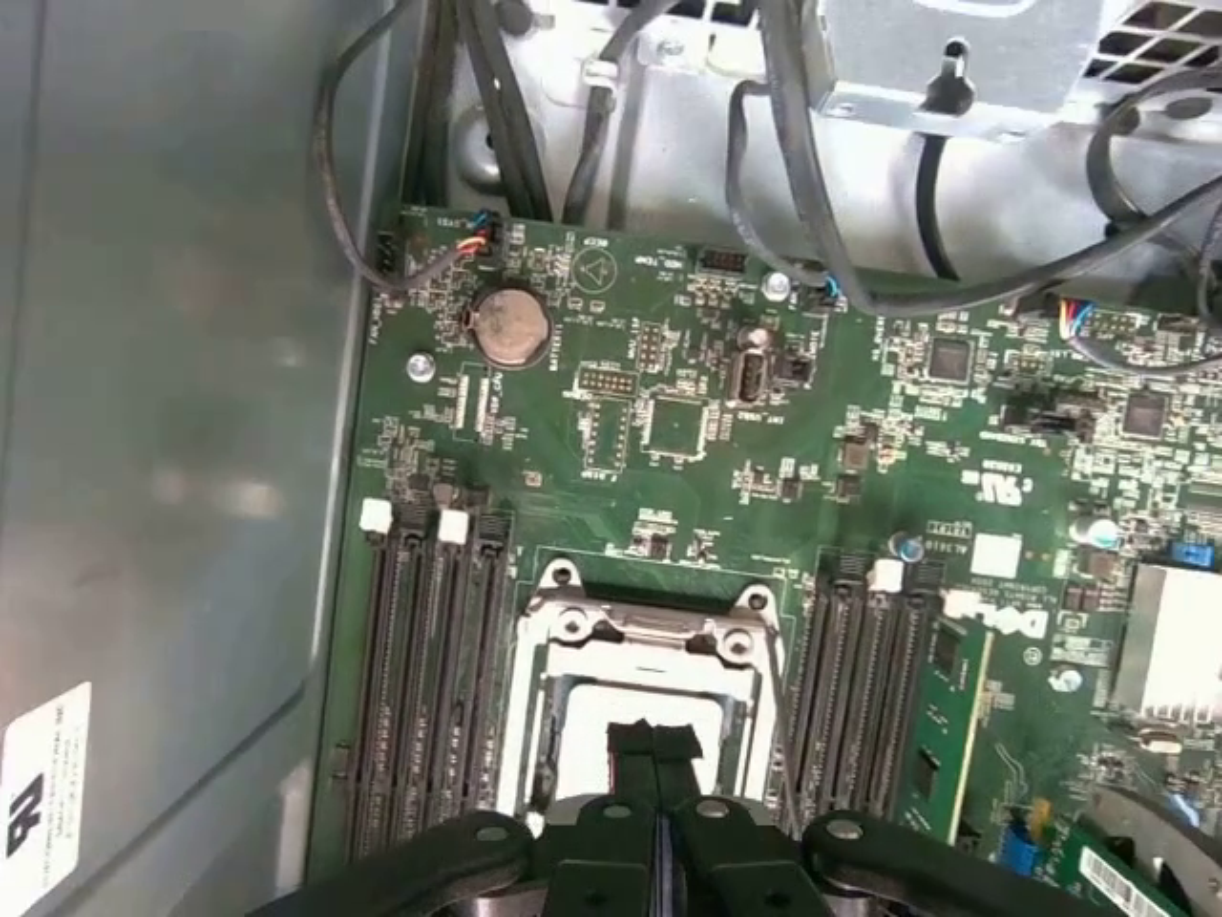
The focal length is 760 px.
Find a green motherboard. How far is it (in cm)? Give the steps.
Pixel: (673, 419)
Opposite edges: (344, 542), (1207, 546)
Apparent size = sqrt((1207 - 344)**2 + (546 - 542)**2) = 863 px
Real size ~ 25.0 cm
Depth = focal length * real size / apparent size = 760 * 25.0 / 863 = 22.0 cm
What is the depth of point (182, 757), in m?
0.145
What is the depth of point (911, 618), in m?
0.214
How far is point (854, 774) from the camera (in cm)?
21.9
